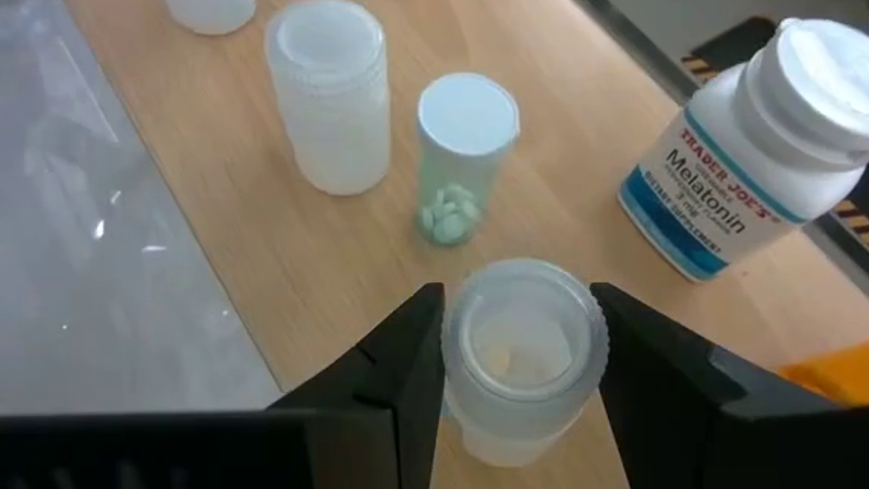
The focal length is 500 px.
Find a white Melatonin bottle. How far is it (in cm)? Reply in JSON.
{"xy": [767, 137], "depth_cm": 12.5}
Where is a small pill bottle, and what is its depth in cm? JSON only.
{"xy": [461, 154], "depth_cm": 12.0}
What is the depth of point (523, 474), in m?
0.14
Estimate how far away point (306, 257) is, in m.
0.16
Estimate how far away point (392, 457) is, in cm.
6.0
